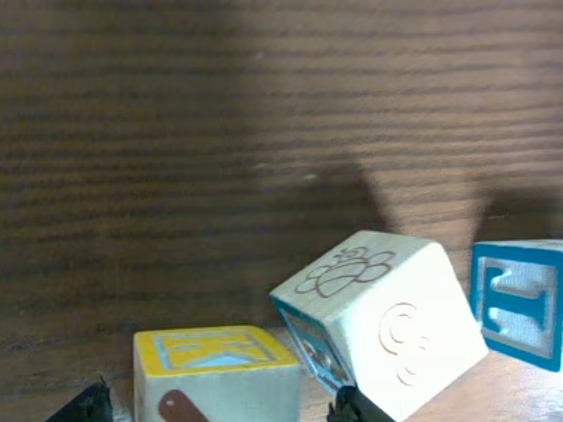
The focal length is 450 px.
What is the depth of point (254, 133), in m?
0.11
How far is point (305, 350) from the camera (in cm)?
11.2
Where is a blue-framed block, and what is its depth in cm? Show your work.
Position in the image: (530, 307)
Endpoints: (514, 356), (520, 246)
Size in pixels = √((520 - 514)² + (356 - 246)²) = 110 px
Physical size ≈ 2.9 cm
Distance = focal length · physical size / size in pixels = 450 · 2.9 / 110 = 11.9 cm
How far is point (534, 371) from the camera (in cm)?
14.3
